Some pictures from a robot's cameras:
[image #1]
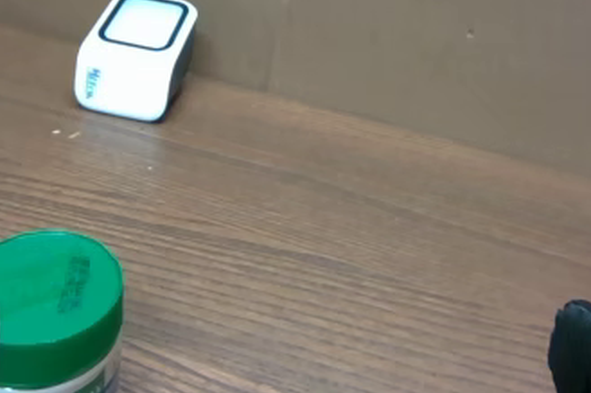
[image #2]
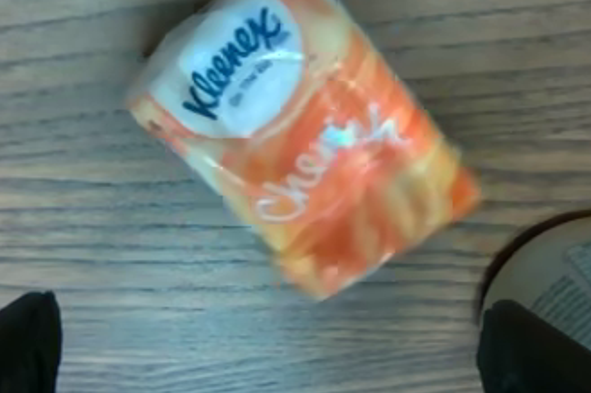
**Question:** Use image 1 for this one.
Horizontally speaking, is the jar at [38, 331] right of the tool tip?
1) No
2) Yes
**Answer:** 1

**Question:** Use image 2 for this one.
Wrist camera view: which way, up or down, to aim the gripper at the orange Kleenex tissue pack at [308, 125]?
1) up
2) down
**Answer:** 1

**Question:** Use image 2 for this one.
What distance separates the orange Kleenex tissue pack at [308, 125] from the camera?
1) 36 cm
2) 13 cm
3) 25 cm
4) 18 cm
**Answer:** 2

